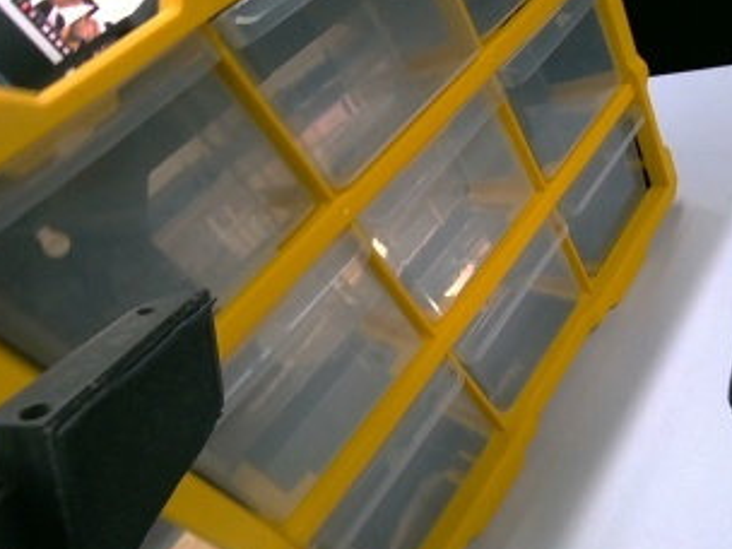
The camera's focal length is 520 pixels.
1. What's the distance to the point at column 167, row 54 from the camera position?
18.4 centimeters
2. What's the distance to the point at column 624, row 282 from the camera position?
37.2 centimeters
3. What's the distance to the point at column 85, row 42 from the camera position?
158.8 centimeters
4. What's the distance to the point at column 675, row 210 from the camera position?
40.7 centimeters
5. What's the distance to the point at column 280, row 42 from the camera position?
21.0 centimeters
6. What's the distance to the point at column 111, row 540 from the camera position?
6.7 centimeters
